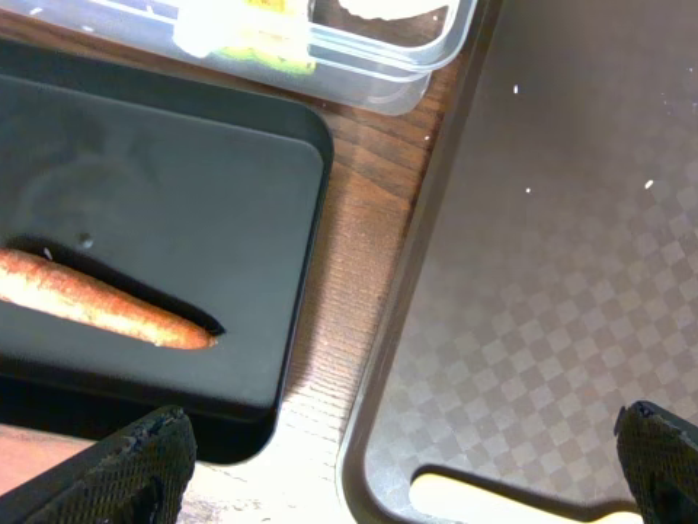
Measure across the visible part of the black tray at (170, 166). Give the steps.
Actual size ≈ 20.3 cm
Edge pixels: (60, 432), (137, 70)
Size in pixels = √((137 − 60)² + (432 − 70)²) = 370 px
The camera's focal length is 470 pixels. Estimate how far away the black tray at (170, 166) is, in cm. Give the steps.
Depth = focal length × actual size ÷ size in pixels = 470 × 20.3 ÷ 370 = 25.8 cm
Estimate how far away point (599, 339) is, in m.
0.286
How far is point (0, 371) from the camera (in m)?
0.268
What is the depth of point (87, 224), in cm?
27.2
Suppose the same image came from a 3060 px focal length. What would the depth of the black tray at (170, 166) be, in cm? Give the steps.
Depth = focal length × actual size ÷ size in pixels = 3060 × 20.3 ÷ 370 = 167.9 cm
